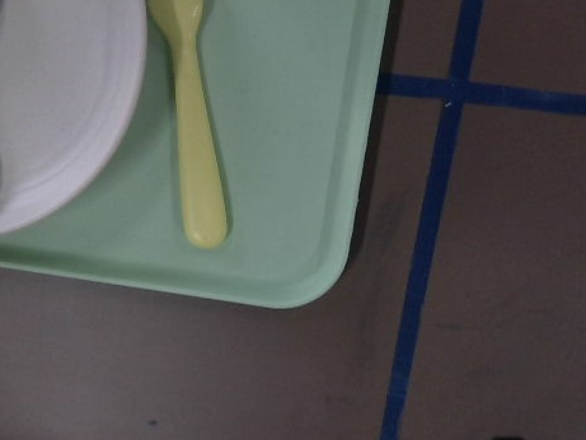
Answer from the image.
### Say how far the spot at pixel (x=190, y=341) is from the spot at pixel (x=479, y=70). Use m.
0.200

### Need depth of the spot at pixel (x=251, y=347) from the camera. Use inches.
12.4

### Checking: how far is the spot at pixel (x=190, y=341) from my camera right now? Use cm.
31.5

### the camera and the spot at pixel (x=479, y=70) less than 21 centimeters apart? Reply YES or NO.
NO

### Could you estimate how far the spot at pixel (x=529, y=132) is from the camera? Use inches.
11.3

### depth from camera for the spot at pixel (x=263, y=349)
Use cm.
31.4

